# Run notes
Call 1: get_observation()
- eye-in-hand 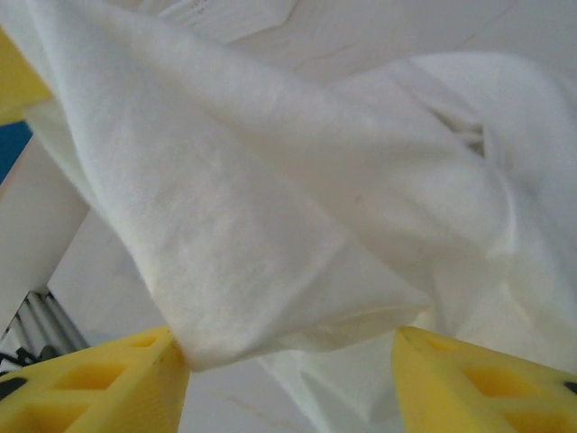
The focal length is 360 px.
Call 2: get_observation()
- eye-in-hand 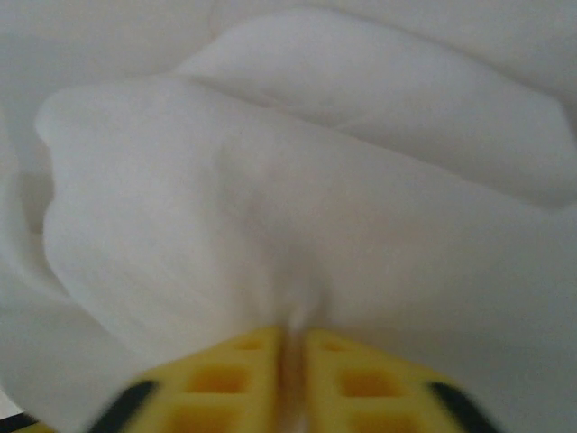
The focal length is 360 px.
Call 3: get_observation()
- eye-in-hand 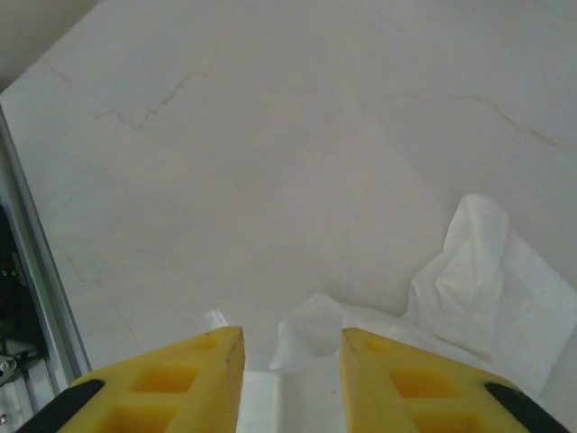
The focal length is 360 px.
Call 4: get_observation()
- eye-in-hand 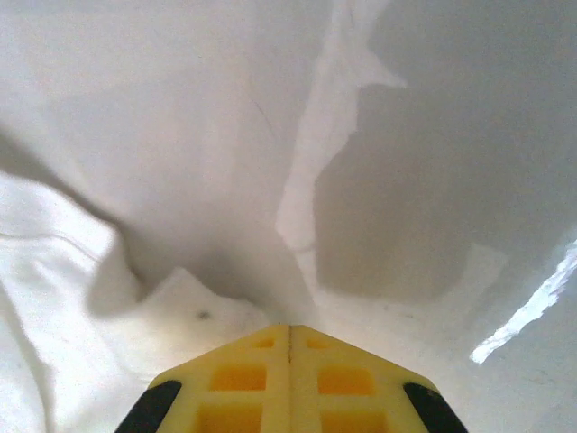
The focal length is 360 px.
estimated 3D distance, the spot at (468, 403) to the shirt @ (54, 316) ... 17 cm.
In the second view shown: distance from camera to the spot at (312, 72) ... 11 cm.
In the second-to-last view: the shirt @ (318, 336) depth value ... 22 cm.
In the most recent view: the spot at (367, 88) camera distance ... 7 cm.
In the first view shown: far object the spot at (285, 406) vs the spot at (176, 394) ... The spot at (285, 406).
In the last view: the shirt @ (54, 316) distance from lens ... 16 cm.
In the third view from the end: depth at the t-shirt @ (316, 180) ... 10 cm.
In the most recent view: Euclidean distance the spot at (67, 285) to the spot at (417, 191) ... 14 cm.
